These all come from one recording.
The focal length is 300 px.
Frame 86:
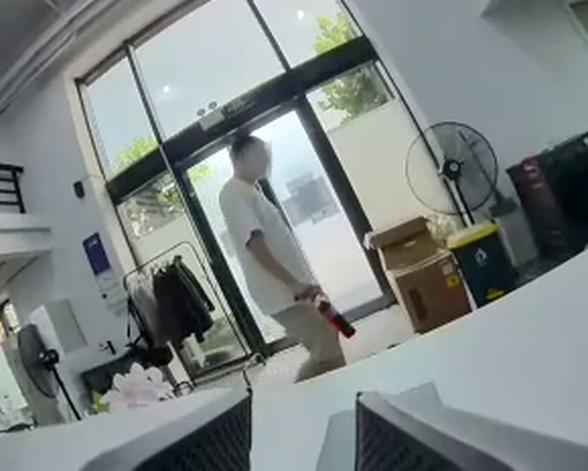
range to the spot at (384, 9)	267 cm
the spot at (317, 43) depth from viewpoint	311 cm
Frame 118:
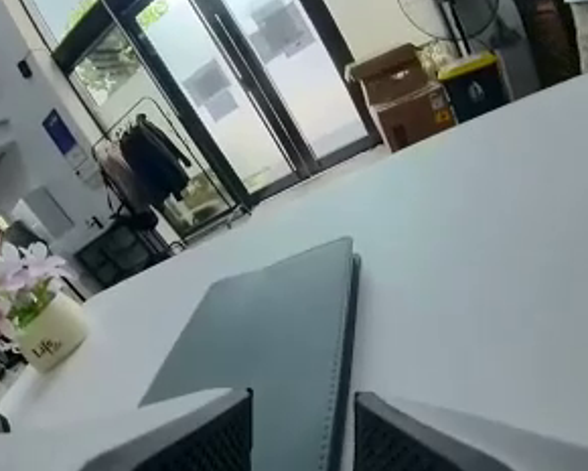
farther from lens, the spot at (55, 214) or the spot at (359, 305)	The spot at (55, 214)
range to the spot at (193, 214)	368 cm
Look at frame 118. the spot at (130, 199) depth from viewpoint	282 cm
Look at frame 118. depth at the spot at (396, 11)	220 cm
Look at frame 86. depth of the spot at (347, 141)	307 cm
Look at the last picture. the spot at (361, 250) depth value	24 cm
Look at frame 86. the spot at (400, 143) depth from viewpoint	296 cm
